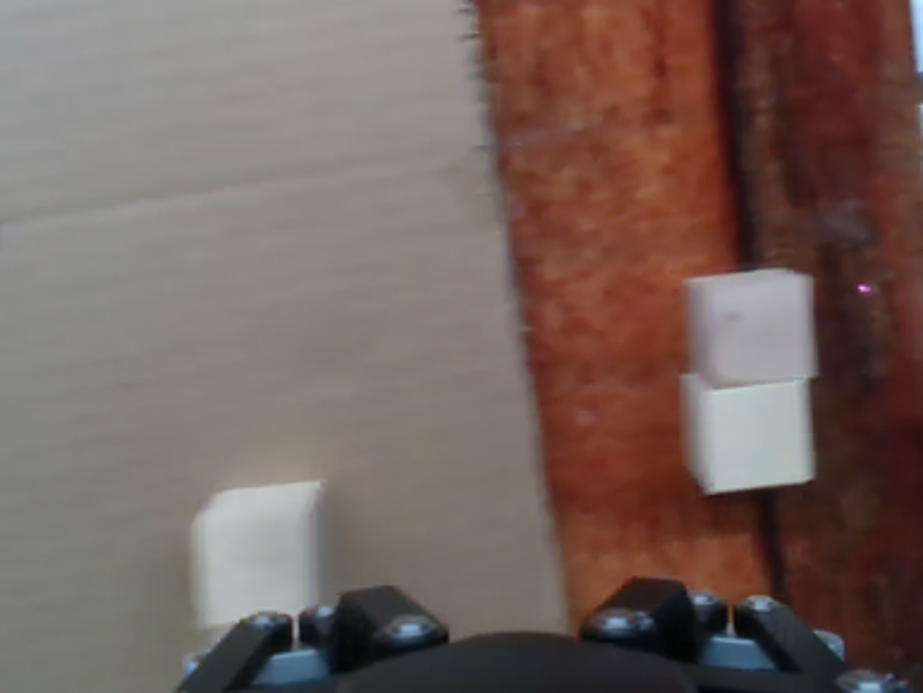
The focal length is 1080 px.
With pixel x increasing to the right, is the image centre's x minus the small pale block at (747, 424)'s x-coordinate negative or positive?
Answer:
negative
Does dragging the small pale block at (747, 424) rightward take it away from the middle of the image?
Answer:
yes
